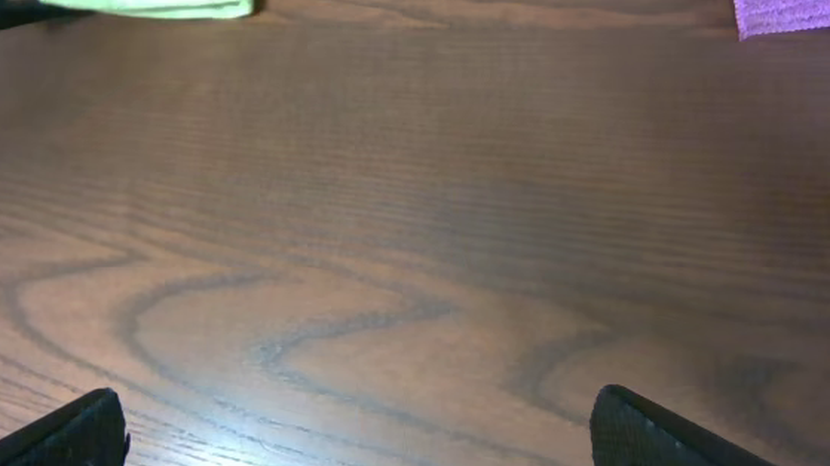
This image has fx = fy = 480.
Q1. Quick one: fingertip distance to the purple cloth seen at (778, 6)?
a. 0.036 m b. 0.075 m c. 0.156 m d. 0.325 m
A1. d

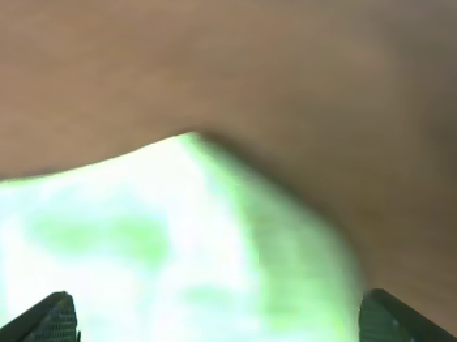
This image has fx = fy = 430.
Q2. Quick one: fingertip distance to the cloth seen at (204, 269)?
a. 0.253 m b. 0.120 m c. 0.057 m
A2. b

